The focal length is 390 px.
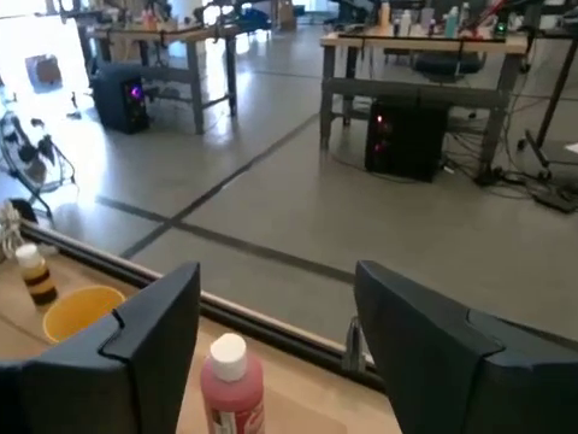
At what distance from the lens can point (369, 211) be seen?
95.11 inches

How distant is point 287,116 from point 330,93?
1.01 m

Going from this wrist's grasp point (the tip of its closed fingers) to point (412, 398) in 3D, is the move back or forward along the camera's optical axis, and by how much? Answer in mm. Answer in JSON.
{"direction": "back", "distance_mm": 29}

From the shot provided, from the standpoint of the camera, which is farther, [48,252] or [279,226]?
[279,226]

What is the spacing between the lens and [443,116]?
2.53 meters

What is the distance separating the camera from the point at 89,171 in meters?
2.88

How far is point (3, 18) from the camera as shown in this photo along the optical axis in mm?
3652

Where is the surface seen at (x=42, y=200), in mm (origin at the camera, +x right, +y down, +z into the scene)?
(-1634, -108, 2428)

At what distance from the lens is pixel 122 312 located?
0.07 metres

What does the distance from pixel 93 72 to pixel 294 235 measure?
270.6cm

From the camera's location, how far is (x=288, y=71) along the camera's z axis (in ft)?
17.07

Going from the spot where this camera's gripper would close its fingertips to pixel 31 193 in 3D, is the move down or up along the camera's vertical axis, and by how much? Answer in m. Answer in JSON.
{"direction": "up", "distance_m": 0.169}

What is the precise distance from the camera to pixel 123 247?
81.01 inches

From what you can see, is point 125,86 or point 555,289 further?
point 125,86

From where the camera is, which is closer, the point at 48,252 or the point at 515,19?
the point at 48,252

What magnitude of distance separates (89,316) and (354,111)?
288.8 cm

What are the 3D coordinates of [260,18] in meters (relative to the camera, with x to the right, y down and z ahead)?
(-0.380, -2.621, 5.098)

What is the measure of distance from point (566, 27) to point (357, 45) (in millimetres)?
1172

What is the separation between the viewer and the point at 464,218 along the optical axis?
93.32 inches

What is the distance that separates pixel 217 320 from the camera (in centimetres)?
51.8

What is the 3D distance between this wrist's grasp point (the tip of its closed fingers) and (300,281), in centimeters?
178.0

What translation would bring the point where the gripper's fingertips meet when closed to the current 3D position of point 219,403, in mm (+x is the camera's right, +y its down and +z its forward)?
(-51, 121, 176)

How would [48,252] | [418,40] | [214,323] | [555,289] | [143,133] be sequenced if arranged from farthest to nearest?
1. [143,133]
2. [418,40]
3. [555,289]
4. [48,252]
5. [214,323]

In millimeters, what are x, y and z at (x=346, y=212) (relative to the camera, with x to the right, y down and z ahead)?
(337, -27, 2397)

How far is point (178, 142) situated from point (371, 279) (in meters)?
3.44

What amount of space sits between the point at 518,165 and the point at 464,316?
3.27 meters

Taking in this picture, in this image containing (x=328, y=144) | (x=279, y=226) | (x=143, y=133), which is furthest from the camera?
(x=143, y=133)
